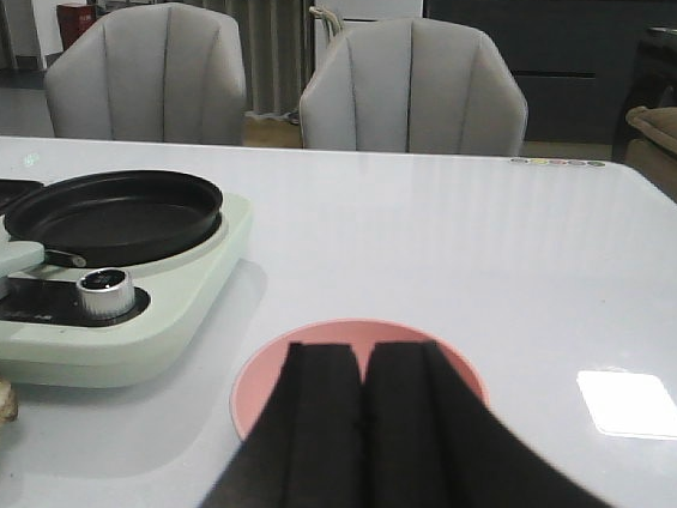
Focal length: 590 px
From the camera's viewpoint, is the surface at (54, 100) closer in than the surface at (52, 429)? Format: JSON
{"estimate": false}
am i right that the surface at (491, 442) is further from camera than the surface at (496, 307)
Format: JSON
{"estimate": false}
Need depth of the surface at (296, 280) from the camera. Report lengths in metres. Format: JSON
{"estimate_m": 0.542}
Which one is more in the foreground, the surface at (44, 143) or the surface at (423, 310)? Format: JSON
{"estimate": "surface at (423, 310)"}
